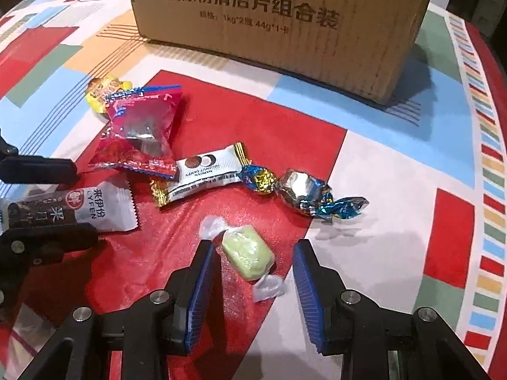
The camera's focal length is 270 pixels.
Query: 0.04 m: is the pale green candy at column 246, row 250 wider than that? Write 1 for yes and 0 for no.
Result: 0
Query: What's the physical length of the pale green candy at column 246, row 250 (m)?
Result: About 0.027 m.
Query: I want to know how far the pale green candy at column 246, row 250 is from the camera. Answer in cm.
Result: About 12.0 cm.
